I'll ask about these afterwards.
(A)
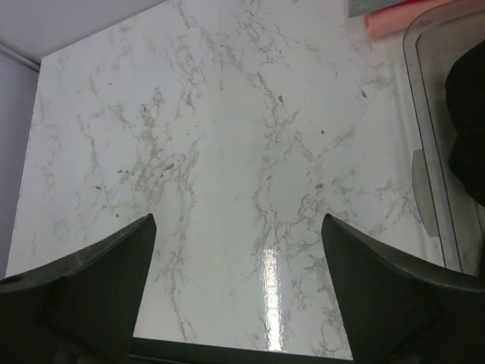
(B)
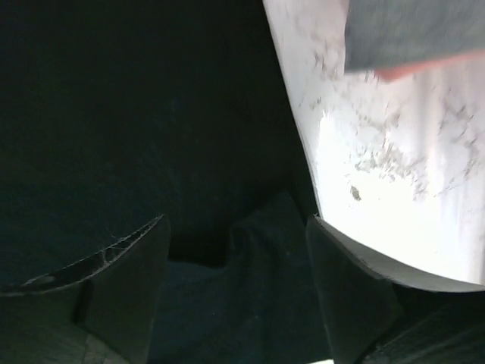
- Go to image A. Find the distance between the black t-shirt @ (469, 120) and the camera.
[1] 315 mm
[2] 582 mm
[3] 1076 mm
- 1
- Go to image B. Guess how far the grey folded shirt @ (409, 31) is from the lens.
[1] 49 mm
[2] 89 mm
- 2
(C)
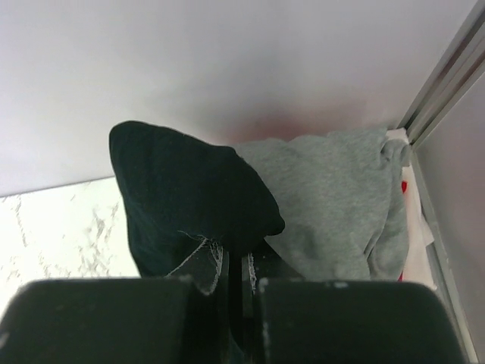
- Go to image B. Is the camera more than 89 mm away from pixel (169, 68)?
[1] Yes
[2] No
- 1
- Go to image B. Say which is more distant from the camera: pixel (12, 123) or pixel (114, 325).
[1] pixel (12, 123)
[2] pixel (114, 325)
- 1
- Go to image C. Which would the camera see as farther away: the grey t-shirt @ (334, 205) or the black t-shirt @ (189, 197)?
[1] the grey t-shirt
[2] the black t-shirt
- 1
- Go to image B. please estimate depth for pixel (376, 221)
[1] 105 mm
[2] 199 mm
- 2
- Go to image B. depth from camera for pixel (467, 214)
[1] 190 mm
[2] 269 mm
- 1
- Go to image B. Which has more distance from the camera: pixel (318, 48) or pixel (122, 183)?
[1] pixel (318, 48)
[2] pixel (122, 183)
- 2
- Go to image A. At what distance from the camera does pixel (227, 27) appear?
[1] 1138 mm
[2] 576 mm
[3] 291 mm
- 2
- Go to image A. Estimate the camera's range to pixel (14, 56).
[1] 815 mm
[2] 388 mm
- 1
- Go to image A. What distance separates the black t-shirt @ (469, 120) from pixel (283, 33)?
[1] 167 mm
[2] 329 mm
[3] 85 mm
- 2
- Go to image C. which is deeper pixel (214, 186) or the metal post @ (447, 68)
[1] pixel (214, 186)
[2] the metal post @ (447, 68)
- 2
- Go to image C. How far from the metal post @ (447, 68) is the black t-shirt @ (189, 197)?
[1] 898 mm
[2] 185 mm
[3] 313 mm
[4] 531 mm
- 3
